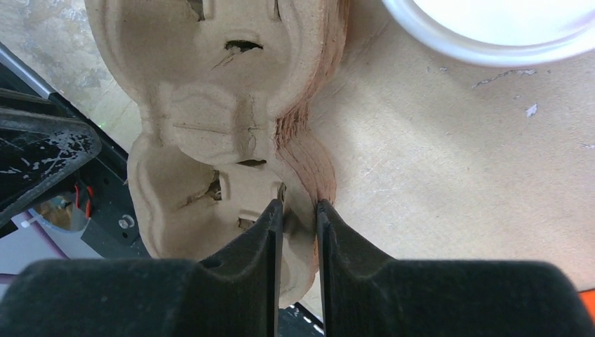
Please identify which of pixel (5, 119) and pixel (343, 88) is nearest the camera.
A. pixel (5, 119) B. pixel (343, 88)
A
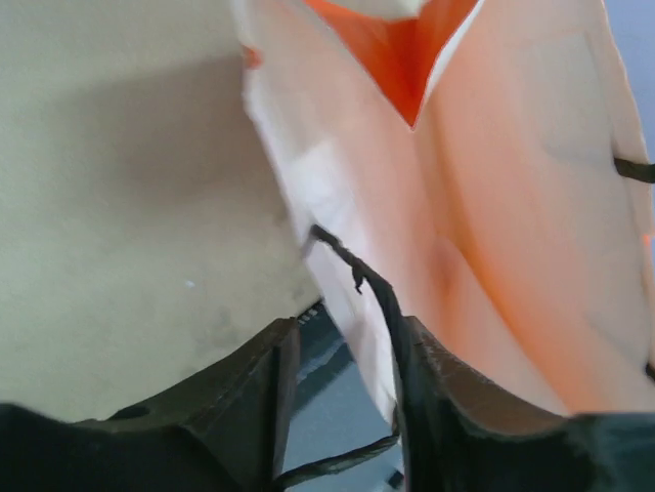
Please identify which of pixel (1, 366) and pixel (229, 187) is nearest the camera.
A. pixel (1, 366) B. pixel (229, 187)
A
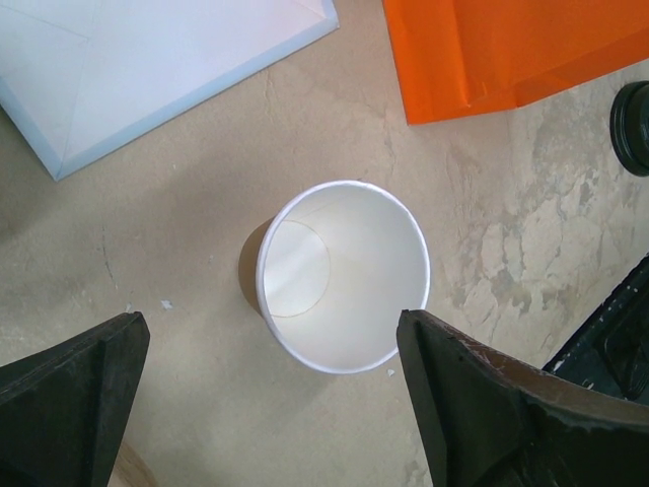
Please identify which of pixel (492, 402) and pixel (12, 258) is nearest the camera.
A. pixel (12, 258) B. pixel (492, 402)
B
